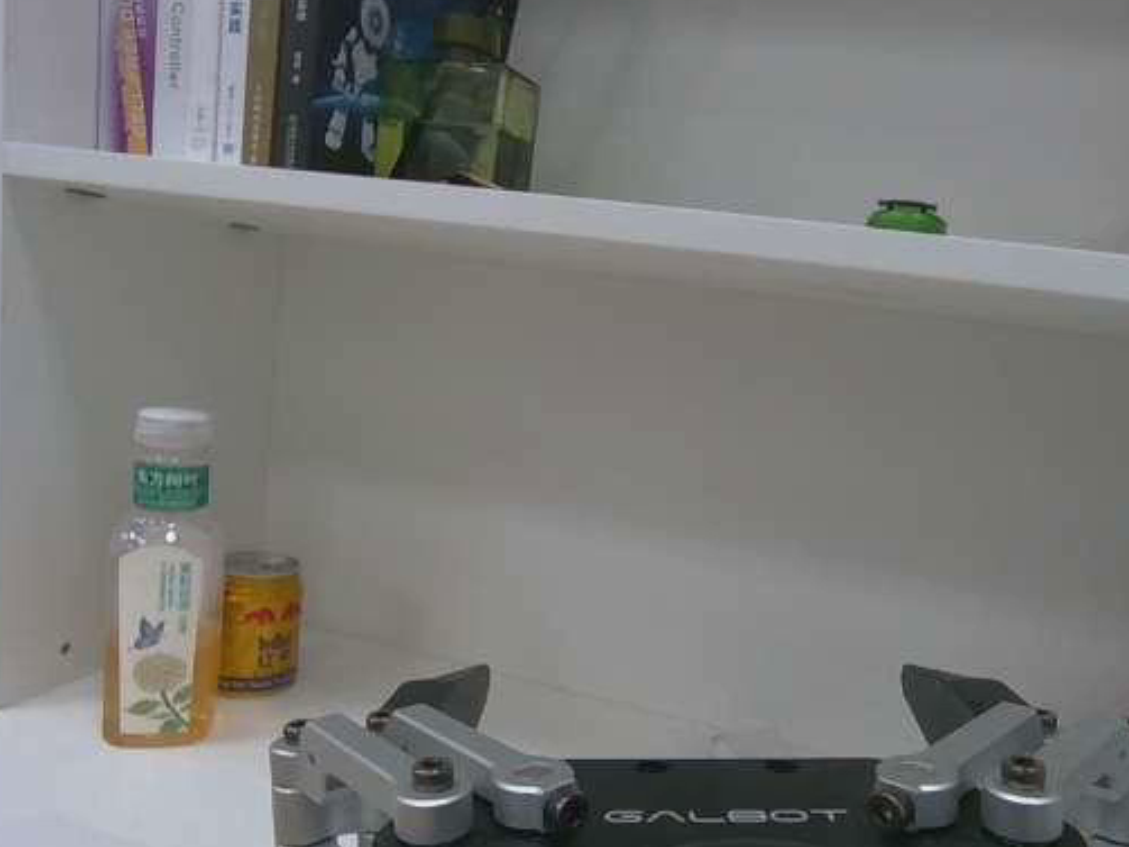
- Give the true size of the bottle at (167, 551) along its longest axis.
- 0.202 m
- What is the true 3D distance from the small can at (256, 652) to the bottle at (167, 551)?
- 0.121 m
